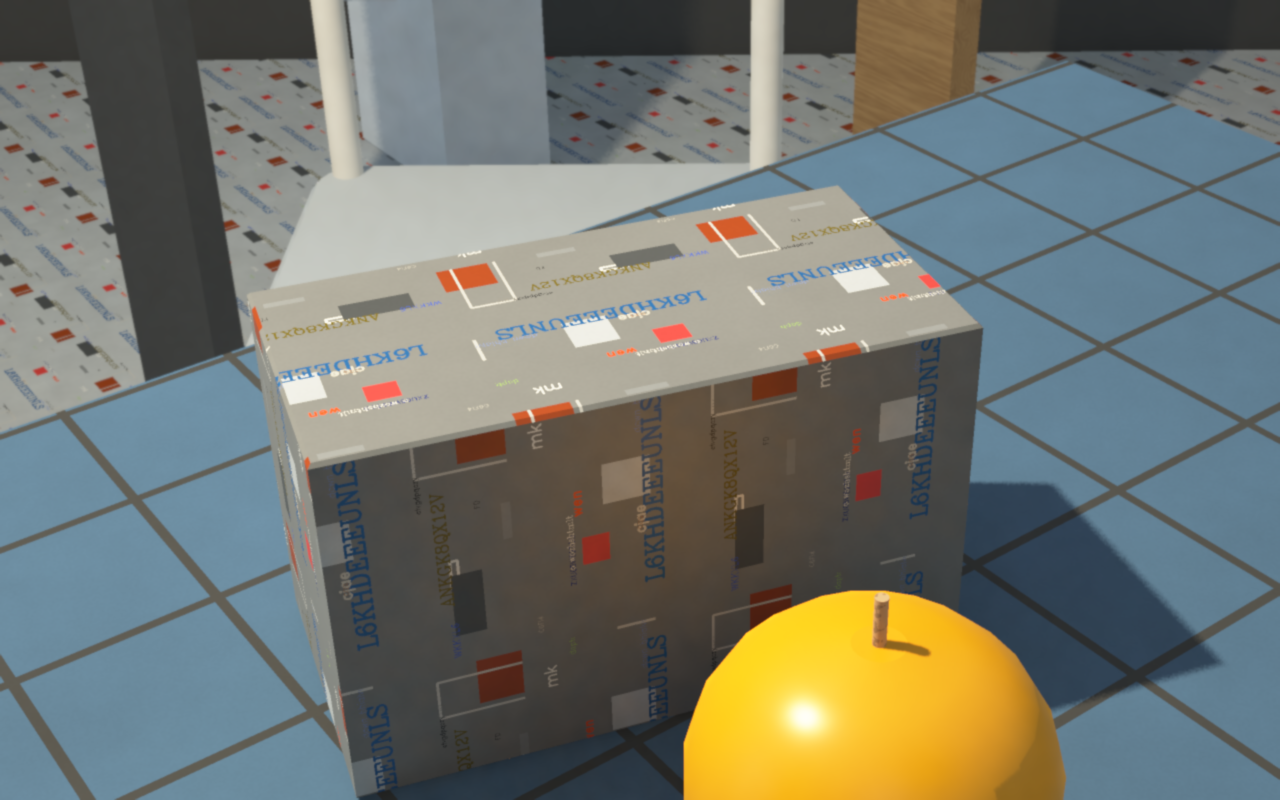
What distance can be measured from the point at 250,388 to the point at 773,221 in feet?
0.579

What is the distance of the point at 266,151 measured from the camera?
2805 mm

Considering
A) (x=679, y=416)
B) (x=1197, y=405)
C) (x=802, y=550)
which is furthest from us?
(x=1197, y=405)

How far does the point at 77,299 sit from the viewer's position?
2.427 m

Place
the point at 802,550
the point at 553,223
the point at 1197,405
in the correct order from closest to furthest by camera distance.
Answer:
the point at 802,550 < the point at 1197,405 < the point at 553,223

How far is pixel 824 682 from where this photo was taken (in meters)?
0.309

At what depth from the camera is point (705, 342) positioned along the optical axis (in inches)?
14.24

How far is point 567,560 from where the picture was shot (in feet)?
1.181

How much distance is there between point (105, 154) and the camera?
185.3cm

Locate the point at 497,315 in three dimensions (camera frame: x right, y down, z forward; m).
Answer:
(-0.029, -0.017, 0.373)

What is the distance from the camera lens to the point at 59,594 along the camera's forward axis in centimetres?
43.3

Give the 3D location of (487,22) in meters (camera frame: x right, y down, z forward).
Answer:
(-0.213, -0.528, 2.559)

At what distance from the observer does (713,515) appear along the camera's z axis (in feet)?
1.203

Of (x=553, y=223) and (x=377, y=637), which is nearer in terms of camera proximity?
(x=377, y=637)

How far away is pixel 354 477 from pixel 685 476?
0.217 feet

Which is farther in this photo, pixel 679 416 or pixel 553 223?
pixel 553 223

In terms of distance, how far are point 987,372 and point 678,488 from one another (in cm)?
17.3

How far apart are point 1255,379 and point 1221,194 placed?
114 millimetres

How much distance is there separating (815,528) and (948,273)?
19.7 cm

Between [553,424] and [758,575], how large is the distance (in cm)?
6.4

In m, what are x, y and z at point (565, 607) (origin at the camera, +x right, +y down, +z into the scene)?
(-0.015, 0.042, 0.366)

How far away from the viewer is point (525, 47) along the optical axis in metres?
2.616
